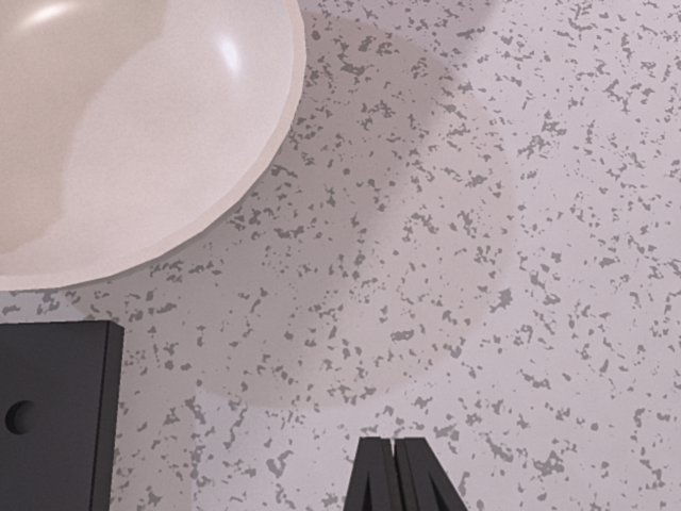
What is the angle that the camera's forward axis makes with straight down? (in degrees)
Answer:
19
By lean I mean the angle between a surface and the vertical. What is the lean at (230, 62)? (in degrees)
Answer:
59
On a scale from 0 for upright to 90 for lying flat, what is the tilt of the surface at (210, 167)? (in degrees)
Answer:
66
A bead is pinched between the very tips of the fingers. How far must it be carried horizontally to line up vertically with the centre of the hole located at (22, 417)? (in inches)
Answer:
3
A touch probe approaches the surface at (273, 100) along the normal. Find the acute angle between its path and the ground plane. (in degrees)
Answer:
37
